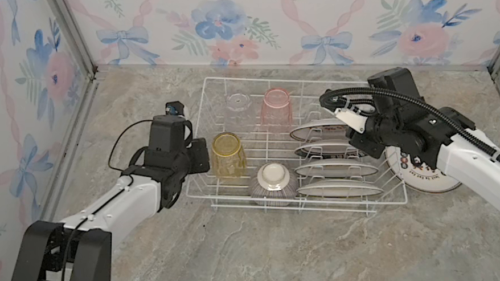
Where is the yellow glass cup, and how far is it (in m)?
(230, 157), 0.917 m
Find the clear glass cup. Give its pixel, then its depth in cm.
(239, 100), 101.8 cm
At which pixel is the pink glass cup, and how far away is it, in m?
(278, 115), 1.018 m
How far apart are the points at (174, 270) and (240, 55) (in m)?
0.624
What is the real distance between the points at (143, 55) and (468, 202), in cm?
93.7
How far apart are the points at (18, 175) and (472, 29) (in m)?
1.185
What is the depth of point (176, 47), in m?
1.218
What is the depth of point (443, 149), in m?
0.566
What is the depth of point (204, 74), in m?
1.221
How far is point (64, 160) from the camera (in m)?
1.085
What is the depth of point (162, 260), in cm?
88.1
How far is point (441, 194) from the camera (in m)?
0.976
